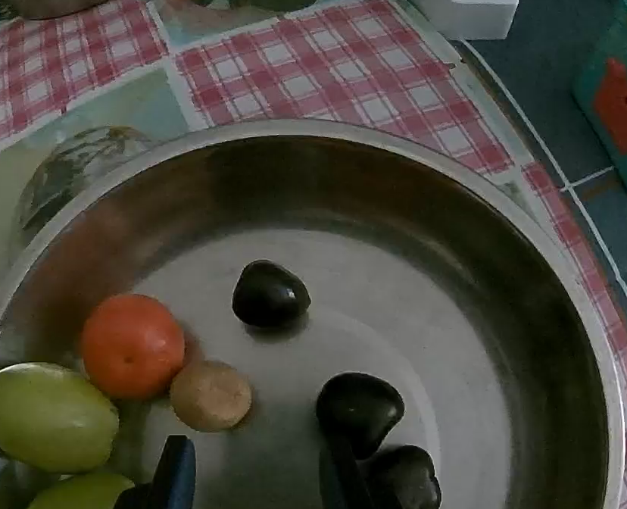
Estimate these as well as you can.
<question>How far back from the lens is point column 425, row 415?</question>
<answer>Point column 425, row 415 sits about 15.6 cm away.</answer>
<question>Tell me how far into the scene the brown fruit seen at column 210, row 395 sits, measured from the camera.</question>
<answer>13.7 cm from the camera.</answer>
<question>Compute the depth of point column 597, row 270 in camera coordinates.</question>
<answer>Looks like 17.9 cm.</answer>
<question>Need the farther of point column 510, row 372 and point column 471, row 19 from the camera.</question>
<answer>Point column 471, row 19 is deeper.</answer>
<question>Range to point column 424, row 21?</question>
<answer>Roughly 22.6 cm from the viewpoint.</answer>
